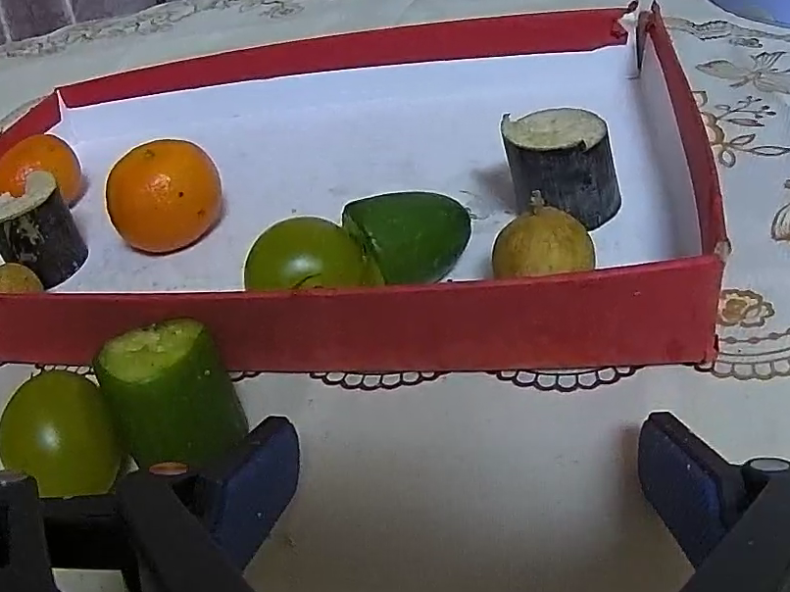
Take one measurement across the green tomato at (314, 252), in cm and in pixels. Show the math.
Actual span ≈ 3.4 cm
Edges: (247, 256), (364, 250)
Apparent span = √((364 - 247)² + (256 - 250)²) = 117 px
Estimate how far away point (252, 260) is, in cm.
20.0
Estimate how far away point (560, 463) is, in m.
0.164
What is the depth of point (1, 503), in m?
0.073
